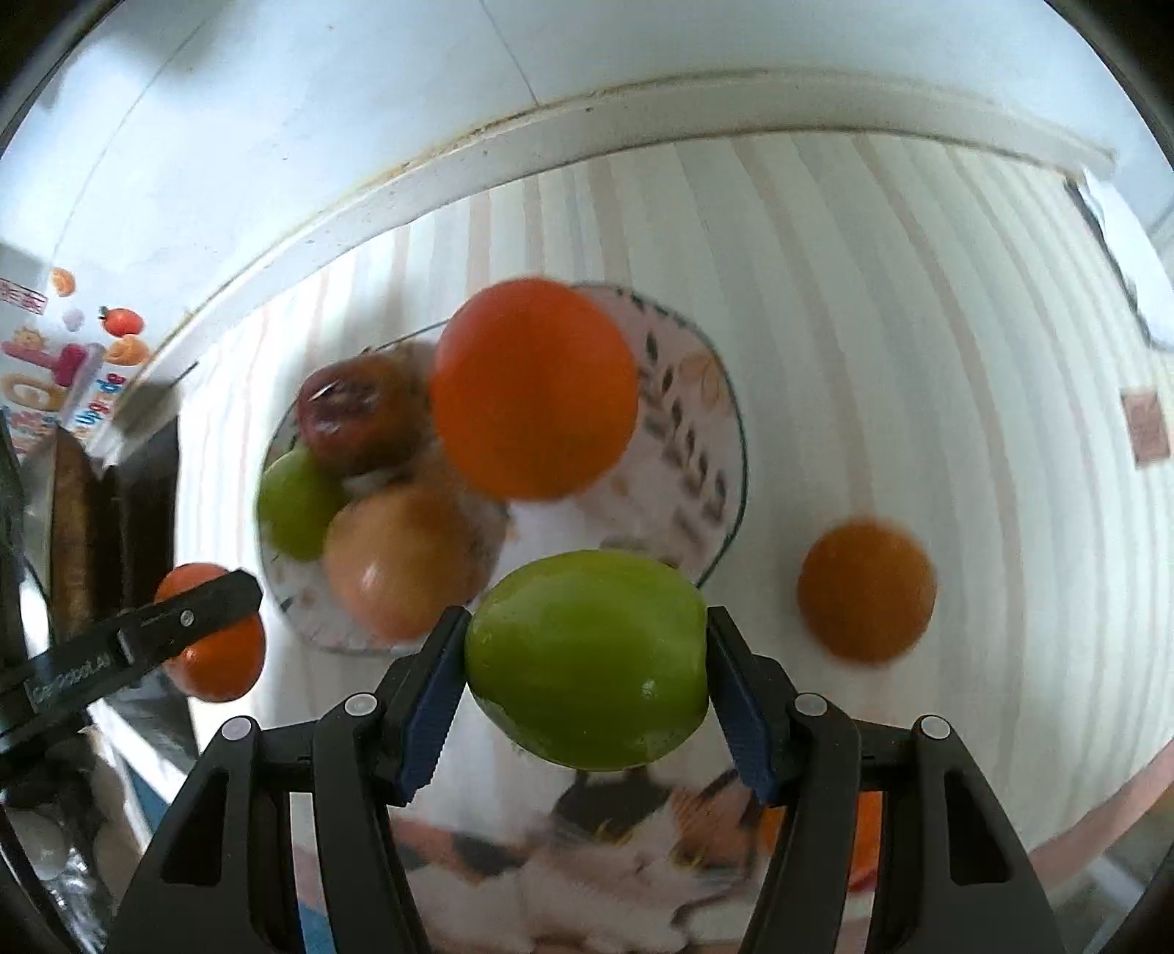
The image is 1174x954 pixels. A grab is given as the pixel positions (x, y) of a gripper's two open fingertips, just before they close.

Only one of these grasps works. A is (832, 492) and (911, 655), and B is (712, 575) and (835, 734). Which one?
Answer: A

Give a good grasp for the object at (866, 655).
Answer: [[829, 682], [871, 500]]

